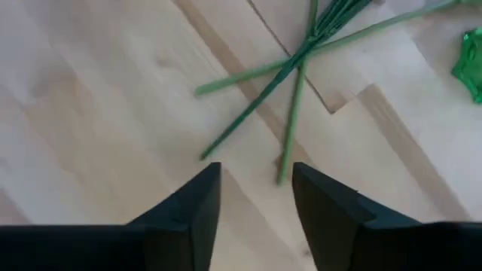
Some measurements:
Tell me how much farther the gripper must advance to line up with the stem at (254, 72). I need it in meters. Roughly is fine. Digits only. 0.10
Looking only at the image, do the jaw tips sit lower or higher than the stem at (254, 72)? lower
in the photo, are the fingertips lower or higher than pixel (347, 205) higher
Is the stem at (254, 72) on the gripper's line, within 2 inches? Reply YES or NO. YES
